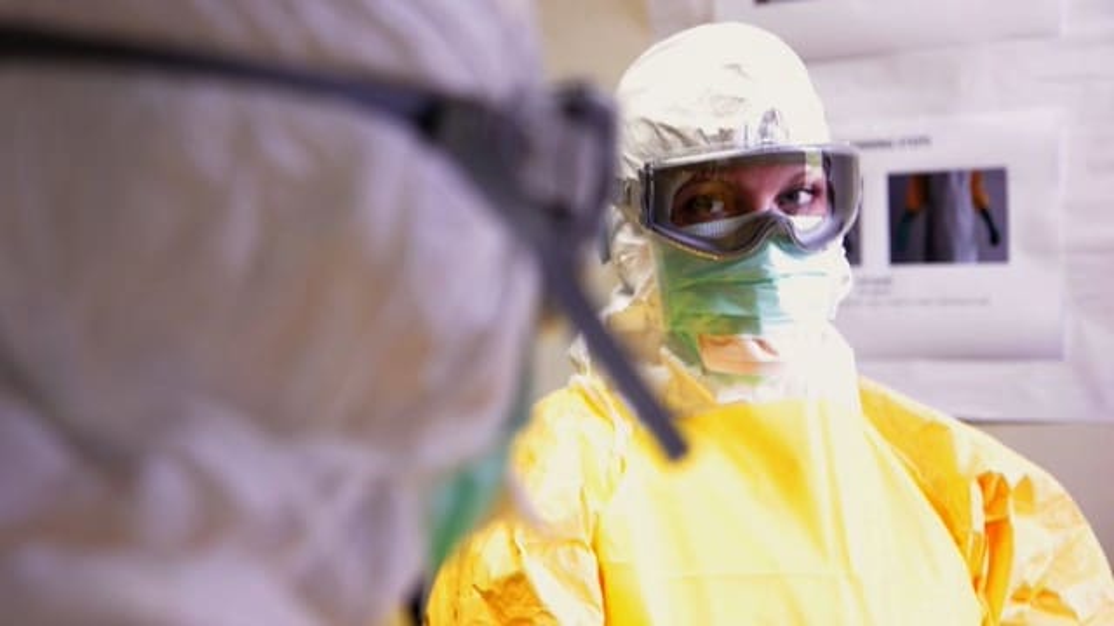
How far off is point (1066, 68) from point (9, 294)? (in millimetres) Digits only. 1026
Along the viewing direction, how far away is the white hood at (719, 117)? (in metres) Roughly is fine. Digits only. 1.22
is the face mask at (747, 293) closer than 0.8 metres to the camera no
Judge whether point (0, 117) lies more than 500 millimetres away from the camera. yes
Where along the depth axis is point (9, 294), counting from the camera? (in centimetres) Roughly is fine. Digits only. 68
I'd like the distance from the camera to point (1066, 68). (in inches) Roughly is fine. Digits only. 56
